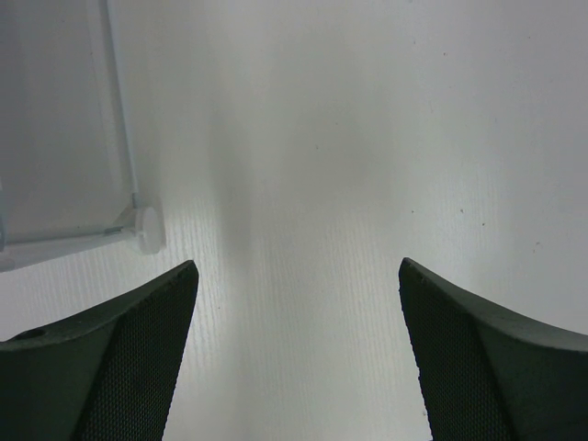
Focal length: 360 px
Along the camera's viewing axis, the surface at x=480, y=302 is 9.5 cm out.
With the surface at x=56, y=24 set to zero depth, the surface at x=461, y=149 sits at 5.3 cm.
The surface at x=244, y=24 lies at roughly 28.6 cm from the camera.
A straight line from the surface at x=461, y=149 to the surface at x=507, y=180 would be 5.4 cm long.
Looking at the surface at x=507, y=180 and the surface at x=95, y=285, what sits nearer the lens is the surface at x=95, y=285.
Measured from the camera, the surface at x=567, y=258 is 33.9 cm away.
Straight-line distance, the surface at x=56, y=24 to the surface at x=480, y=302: 33.1 cm.
